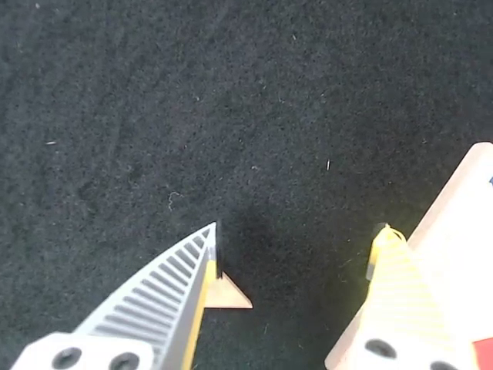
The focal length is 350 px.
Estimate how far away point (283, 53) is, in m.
0.146
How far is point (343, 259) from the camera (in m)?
0.153
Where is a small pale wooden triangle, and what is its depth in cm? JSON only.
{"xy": [229, 294], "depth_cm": 14.5}
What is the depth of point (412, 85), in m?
0.153
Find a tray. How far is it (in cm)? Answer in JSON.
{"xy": [462, 223], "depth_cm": 15.5}
